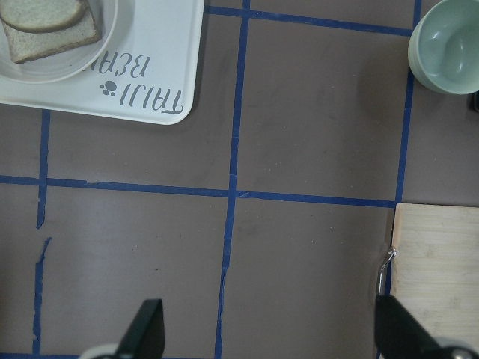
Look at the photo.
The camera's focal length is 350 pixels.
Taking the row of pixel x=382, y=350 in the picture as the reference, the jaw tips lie above it.
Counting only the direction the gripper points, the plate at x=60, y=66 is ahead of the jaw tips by 30 centimeters.
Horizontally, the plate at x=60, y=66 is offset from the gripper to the left.
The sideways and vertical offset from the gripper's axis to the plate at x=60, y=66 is 24 centimeters left and 17 centimeters up.
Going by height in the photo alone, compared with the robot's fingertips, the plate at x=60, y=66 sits higher.
